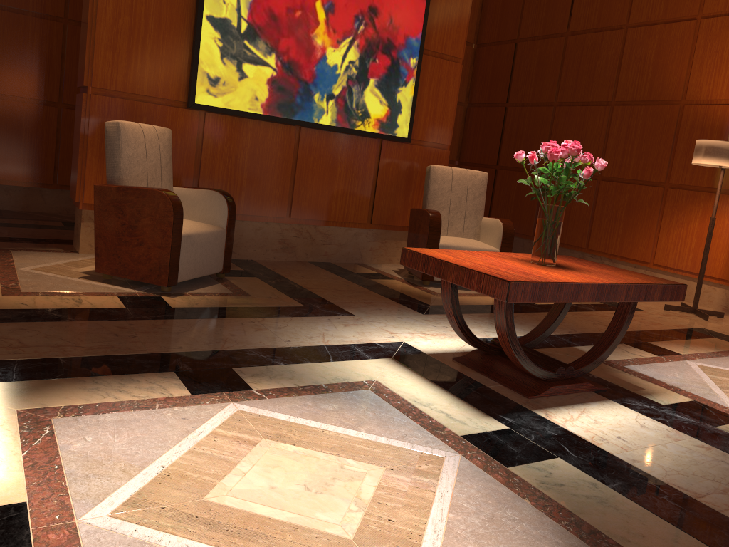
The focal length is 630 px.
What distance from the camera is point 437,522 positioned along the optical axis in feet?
5.43

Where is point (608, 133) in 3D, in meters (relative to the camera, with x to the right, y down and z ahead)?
(2.63, -1.24, 6.80)

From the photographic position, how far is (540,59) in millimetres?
7635

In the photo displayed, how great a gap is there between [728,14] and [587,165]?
399 cm

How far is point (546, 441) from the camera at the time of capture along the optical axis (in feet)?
7.48

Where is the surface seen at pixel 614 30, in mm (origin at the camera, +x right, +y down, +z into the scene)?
(2689, -2342, 6779)

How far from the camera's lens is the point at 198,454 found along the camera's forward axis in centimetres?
185

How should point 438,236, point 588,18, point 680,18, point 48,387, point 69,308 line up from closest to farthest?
1. point 48,387
2. point 69,308
3. point 438,236
4. point 680,18
5. point 588,18

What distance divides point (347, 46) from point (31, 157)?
333 centimetres

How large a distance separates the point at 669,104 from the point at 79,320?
5697mm

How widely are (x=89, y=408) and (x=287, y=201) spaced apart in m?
3.32

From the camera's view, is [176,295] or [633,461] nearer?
[633,461]

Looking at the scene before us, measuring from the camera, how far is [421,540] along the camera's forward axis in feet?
5.14

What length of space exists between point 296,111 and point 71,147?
8.81ft

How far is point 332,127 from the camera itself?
205 inches

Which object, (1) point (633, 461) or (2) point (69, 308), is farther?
(2) point (69, 308)

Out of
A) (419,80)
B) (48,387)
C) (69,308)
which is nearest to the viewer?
(48,387)

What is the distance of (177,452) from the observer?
6.05 feet

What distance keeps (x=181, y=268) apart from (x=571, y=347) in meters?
2.35

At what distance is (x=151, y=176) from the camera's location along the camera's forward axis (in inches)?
158

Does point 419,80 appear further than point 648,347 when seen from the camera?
Yes

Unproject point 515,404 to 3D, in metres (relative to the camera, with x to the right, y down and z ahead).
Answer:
(0.63, 0.65, 2.62)

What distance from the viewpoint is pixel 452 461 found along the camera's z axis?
202 centimetres
